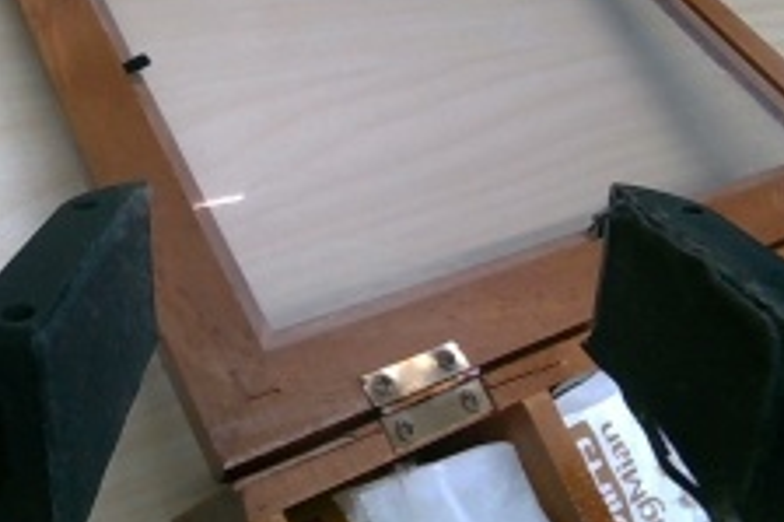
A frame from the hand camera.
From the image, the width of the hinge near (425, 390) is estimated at 0.6 inches.
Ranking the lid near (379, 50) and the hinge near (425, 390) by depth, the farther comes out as the lid.
